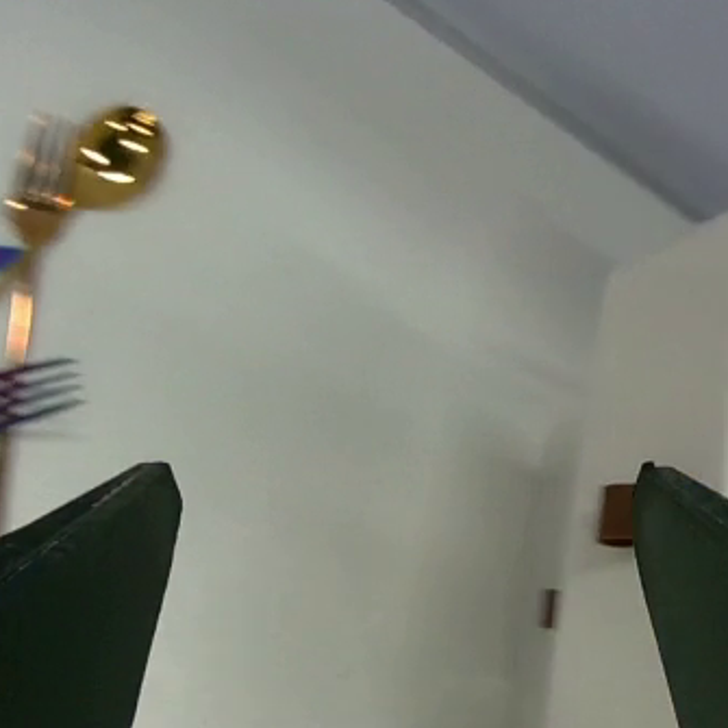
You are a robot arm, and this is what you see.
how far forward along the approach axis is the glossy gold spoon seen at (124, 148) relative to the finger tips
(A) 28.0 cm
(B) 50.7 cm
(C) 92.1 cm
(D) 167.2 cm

A

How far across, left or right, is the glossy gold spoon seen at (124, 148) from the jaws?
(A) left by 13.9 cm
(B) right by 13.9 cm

A

